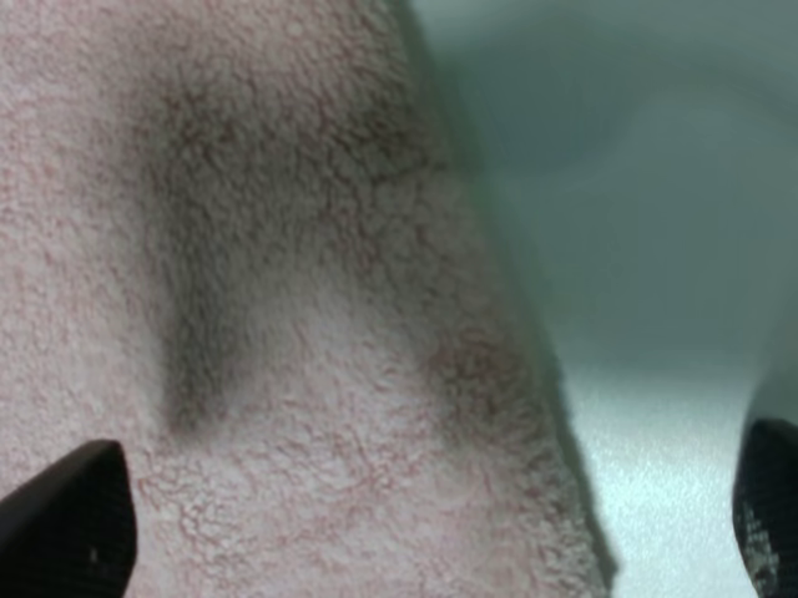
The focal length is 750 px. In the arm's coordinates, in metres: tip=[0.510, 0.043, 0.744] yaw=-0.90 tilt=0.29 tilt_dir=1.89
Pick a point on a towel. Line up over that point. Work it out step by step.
Towel: pixel (251, 292)
Spot straight below the gripper: (426, 487)
Error right in the picture: about -0.029 m
Error up in the picture: about 0.031 m
Picture right, in the arm's axes = (cos(yaw), sin(yaw)) = (cos(-0.90), sin(-0.90)) = (0.622, -0.783)
Picture up, in the arm's axes = (-sin(yaw), cos(yaw)) = (0.783, 0.622)
Move = error right * picture right + error up * picture up = -0.029 * (0.622, -0.783) + 0.031 * (0.783, 0.622) = (0.006, 0.042) m
Target = tip + move = (0.510, 0.043) + (0.006, 0.042) = (0.516, 0.085) m
Distance to move = sqrt(0.006^2 + 0.042^2) = 0.042 m
Lined up before the move (within 0.02 m)? 0.042 >= 0.02, so no
